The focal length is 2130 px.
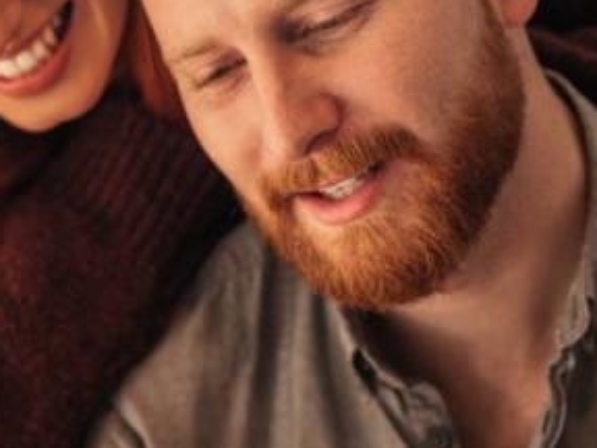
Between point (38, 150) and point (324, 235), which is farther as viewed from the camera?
point (38, 150)

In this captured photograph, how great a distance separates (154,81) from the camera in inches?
56.3

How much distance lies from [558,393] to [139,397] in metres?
0.27

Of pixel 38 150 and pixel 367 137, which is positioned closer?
pixel 367 137

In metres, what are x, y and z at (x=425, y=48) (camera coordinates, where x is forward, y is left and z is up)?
(1.25, -0.07, 0.10)

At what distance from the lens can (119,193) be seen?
1399 mm

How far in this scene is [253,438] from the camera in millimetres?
1389

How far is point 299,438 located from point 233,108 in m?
0.24

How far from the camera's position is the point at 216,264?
1.43 m

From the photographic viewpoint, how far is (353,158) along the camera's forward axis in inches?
48.5

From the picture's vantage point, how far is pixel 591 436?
133cm

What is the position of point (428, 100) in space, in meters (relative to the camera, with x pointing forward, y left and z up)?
(1.25, -0.07, 0.07)

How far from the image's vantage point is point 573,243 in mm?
1375

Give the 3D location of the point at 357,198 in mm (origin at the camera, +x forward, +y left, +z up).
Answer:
(1246, -34, 15)

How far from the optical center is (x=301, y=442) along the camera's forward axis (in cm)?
138

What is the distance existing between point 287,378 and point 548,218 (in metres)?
0.20

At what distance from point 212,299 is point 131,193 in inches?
3.5

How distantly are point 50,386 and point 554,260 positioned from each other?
1.08 ft

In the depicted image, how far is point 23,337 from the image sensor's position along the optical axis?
1365 millimetres

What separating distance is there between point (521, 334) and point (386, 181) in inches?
6.8
